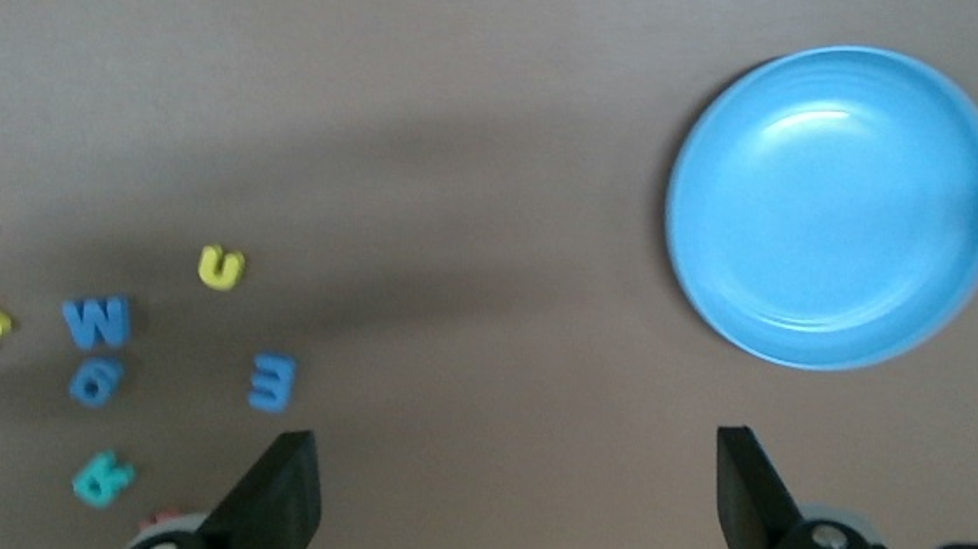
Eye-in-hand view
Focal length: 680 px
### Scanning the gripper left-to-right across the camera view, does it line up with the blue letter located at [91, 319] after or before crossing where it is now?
before

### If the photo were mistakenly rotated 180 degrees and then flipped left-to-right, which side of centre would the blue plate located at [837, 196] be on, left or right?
right

